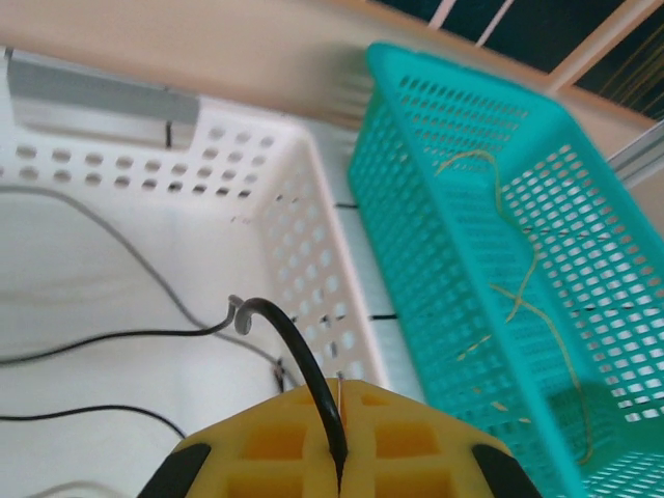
Tell me which of the spot at (x=395, y=483) and the spot at (x=295, y=144) sits nearer to the lens. -> the spot at (x=395, y=483)
Distance of the spot at (x=338, y=172) from the lens? -> 36.3 centimetres
Please estimate how far the spot at (x=295, y=144) lies from the spot at (x=395, y=483). -> 21.1 centimetres
Along the viewing direction, how far away is the spot at (x=310, y=32)? -> 32.2 centimetres
How far into the scene is the spot at (x=32, y=369), counting from the camera? -> 18.8 centimetres
Is the spot at (x=417, y=379) nearer to the point the photo was taken from than the spot at (x=29, y=397)? Return a boolean. -> false
